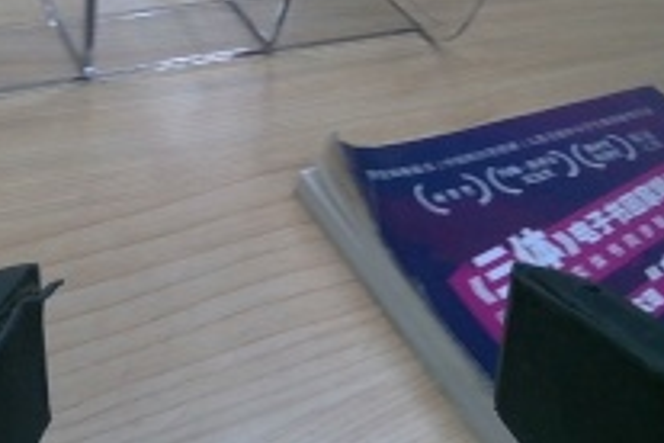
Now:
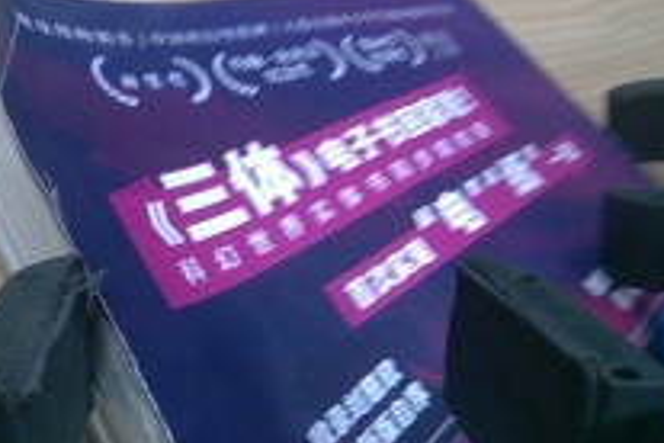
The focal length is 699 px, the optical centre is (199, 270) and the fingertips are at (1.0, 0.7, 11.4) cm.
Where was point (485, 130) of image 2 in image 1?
out of view
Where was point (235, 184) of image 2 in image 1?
[520, 258]
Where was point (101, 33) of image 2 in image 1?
[414, 167]
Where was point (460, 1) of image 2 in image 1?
[655, 103]
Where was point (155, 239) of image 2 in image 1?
[479, 301]
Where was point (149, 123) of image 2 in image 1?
[458, 224]
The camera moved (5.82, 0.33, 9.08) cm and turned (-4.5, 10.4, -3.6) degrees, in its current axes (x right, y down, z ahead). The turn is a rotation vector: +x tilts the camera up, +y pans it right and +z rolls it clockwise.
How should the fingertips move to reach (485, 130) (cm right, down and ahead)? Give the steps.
Match in image 1: out of view, so can't triangulate
Depth ≈ 18.9 cm
Right of the camera = (x - centre x) · depth / focal length = (485 - 199) · 18.9 / 699 = 7.7 cm
Down from the camera = (y - centre y) · depth / focal length = (130 - 270) · 18.9 / 699 = -3.8 cm
Offset = (right, down, depth) - fingertips = (7.7, -3.8, 18.9) - (1.0, 0.7, 11.4) = (6.7, -4.5, 7.5) cm
Would the fingertips close on that exact spot? no
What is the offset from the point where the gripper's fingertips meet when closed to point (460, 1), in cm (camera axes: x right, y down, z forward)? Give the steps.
Match in image 1: (655, 103)
Lens distortion: small
Corrected for the turn = (655, 103) rotated by (4.5, -10.4, 3.6) degrees = (508, 86)
Parallax in y = 86 - 1 = 85 px
Pixels from centre = 86 - 270 = -184 px
Depth = (focal length · move down - pixels from centre · move ahead) / parallax = (699 · 0.33 - (-184) · 9.08) / 85 = (230.67 - (-1670.72)) / 85 = 1901.39 / 85 = 22.4 cm
Right of the camera = (x - centre x) · depth / focal length = (460 - 199) · 22.4 / 699 = 8.4 cm
Down from the camera = (y - centre y) · depth / focal length = (1 - 270) · 22.4 / 699 = -8.6 cm
Offset = (right, down, depth) - fingertips = (8.4, -8.6, 22.4) - (1.0, 0.7, 11.4) = (7.4, -9.3, 11.0) cm
Would the fingertips close on that exact spot? no
